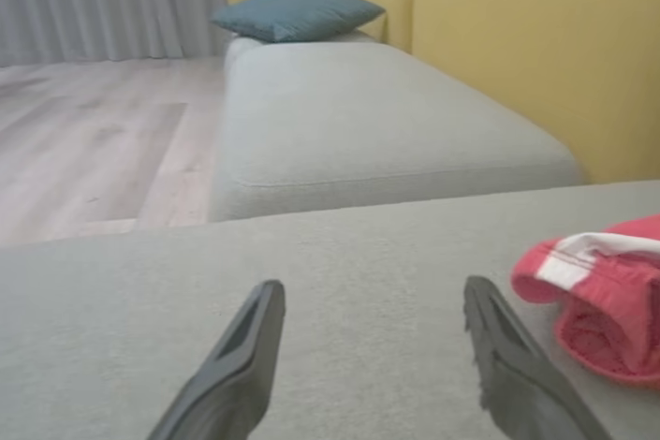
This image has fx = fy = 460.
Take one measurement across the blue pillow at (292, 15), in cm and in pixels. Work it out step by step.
Real span ≈ 63.0 cm
Endpoints: (214, 23), (382, 8)
Apparent span = √((382 − 214)² + (23 − 8)²) = 169 px
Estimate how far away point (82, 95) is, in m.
2.358
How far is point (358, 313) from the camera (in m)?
0.301
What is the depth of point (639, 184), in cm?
50.4
